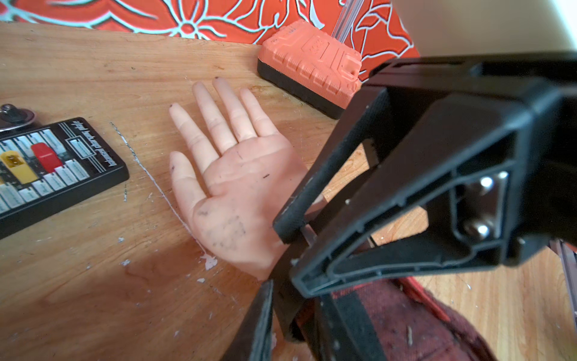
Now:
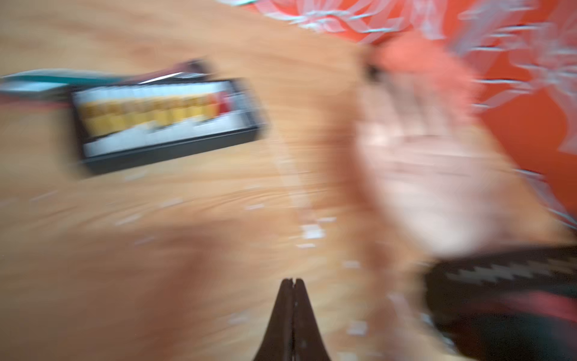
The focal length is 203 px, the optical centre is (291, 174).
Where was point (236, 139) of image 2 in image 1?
[82, 192]
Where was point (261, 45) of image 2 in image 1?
[123, 68]
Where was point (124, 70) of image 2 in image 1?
out of view
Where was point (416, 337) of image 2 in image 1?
hidden
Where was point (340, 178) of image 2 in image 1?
hidden
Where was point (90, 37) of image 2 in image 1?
out of view
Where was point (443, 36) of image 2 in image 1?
[329, 23]
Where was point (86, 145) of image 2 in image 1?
out of view
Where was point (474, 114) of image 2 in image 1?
hidden
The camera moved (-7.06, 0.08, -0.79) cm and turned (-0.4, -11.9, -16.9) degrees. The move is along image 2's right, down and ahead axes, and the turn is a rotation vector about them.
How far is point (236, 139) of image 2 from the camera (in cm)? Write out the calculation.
Same point in image 1: (82, 192)
Lens distortion: small
With the camera's turn undone = (82, 192) rotated by (0.4, 11.9, 16.9) degrees = (157, 142)
Disparity in x = 157 - 236 = -79 px
Pixels from centre = 157 - 291 = -134 px
Depth = (focal length * move right - pixels from centre * move ahead) / disparity = (203 * (-7.06) - (-134) * (-0.79)) / (-79) = (-1433.18 - 105.86) / (-79) = -1539.04 / (-79) = 19.5 cm
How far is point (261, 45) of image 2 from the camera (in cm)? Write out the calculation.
Same point in image 1: (123, 68)
Lens distortion: small, but non-square pixels can throw off triangulation
Depth by eye: about 30.9 cm
